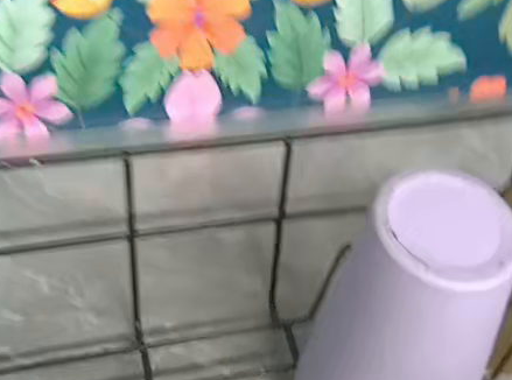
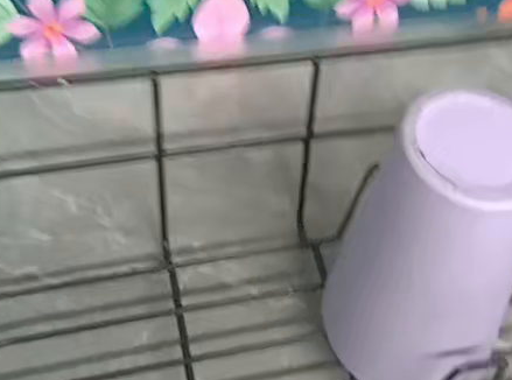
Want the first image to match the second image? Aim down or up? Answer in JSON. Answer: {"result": "down"}
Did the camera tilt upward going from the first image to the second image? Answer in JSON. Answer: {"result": "no"}
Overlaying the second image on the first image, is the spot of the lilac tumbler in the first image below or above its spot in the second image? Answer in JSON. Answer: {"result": "below"}
